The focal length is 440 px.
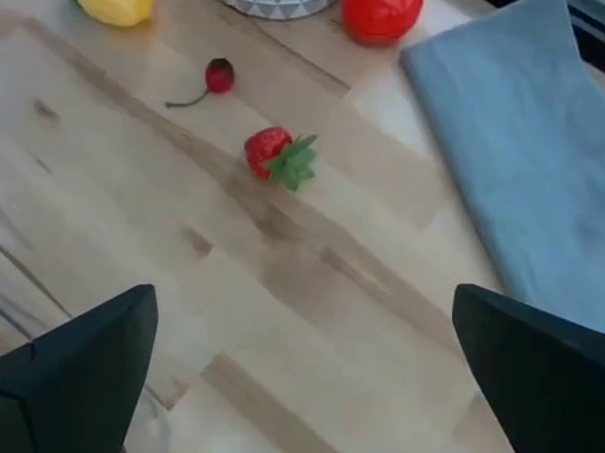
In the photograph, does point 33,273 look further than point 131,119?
No

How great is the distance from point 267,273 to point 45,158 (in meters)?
0.166

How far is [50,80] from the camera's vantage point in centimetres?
29.8

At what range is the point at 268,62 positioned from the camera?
31.2 cm

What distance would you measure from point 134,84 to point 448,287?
0.814 ft

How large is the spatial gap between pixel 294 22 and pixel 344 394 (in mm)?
258

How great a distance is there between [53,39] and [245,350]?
26.0 centimetres

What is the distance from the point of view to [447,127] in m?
0.296

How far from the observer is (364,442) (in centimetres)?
24.3

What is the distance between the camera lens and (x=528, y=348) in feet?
0.278

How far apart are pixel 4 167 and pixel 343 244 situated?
22.6 centimetres

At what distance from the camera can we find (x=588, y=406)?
7.2 cm

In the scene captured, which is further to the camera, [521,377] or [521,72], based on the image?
[521,72]

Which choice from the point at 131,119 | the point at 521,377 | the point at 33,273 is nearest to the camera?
the point at 521,377

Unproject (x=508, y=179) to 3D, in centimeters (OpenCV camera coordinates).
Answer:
(13.1, -3.0, 28.7)

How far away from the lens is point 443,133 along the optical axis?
29.7cm

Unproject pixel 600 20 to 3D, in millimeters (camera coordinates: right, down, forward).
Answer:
(207, -143, 317)

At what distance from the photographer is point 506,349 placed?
0.091m

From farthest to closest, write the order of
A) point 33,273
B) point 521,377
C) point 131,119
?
point 131,119
point 33,273
point 521,377

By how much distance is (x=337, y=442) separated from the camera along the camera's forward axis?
242 millimetres

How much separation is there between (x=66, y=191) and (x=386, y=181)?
20.6cm

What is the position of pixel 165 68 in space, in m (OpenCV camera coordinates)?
(-0.097, -0.112, 0.306)

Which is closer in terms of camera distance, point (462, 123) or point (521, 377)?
point (521, 377)
